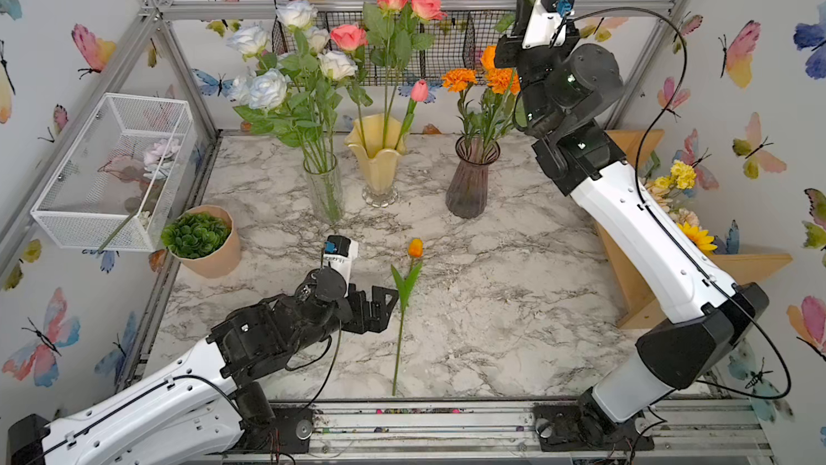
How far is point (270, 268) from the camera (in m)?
0.966
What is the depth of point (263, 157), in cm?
118.2
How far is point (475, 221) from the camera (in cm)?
104.3
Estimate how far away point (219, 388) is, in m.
0.475
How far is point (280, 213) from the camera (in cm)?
105.8
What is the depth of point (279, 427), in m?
0.750
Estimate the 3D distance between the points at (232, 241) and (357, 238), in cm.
28.9
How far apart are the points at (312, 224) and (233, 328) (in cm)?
52.6
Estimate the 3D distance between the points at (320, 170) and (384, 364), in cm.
43.1
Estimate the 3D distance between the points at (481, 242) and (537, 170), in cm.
29.2
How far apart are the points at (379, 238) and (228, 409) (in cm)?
48.6
